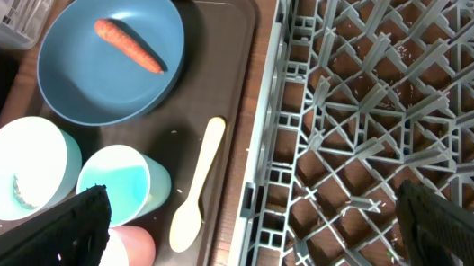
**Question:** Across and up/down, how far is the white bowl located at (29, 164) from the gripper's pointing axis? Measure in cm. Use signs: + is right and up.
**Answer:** [-29.4, -16.4]

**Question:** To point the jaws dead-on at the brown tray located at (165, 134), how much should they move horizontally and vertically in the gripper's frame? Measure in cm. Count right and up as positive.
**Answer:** [-10.8, -12.3]

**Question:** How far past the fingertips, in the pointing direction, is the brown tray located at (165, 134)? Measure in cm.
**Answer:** 25.5

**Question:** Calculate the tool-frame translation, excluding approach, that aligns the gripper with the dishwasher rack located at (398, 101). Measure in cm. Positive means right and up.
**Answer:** [17.5, -6.8]

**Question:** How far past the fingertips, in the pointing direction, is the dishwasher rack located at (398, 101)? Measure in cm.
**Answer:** 23.9

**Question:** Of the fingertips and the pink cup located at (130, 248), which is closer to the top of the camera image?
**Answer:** the fingertips

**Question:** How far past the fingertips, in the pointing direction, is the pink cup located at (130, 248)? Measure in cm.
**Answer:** 13.3

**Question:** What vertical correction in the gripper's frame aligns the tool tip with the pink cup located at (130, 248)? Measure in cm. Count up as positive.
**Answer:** -18.6

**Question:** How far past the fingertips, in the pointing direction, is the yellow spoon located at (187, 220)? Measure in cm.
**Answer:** 17.8

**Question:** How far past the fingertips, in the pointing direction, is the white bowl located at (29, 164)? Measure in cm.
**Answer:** 24.4

